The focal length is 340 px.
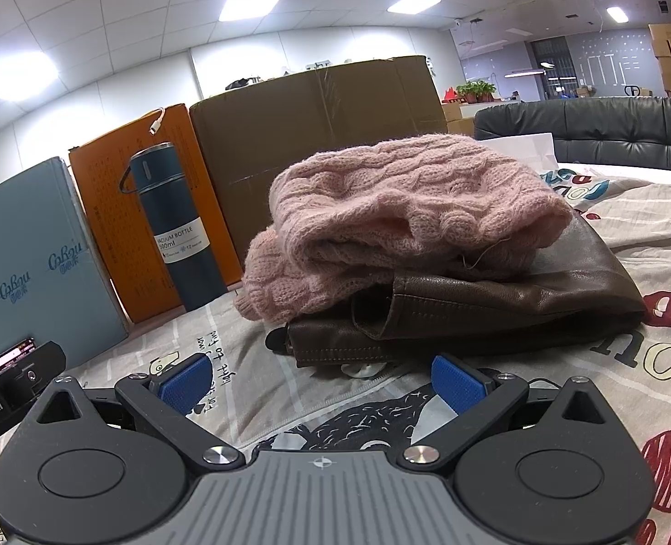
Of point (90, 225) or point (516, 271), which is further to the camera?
point (90, 225)

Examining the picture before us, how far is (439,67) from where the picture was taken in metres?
4.602

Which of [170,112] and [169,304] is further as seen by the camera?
[169,304]

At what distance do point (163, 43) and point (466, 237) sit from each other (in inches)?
156.25

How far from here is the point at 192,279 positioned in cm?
41.3

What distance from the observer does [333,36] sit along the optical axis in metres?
3.783

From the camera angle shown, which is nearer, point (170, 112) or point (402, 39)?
point (170, 112)

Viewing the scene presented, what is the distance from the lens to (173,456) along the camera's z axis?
2.06 inches

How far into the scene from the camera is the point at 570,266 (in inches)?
7.63

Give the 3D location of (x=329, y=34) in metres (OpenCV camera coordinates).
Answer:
(-0.052, -3.182, 3.754)

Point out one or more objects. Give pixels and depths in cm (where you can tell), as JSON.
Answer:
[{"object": "crumpled pink cable-knit sweater", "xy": [400, 208]}, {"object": "folded brown leather jacket", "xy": [492, 304], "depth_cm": 17.0}, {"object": "printed cartoon bedsheet", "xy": [629, 226]}]

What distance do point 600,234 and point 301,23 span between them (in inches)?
174.14

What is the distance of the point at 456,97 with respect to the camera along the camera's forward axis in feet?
9.602

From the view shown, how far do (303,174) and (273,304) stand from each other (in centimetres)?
9.7

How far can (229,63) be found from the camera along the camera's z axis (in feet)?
10.925

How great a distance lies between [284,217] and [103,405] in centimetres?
16.0

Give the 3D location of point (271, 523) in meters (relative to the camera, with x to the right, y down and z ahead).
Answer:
(-0.009, 0.038, 0.040)

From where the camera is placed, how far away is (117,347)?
1.236ft
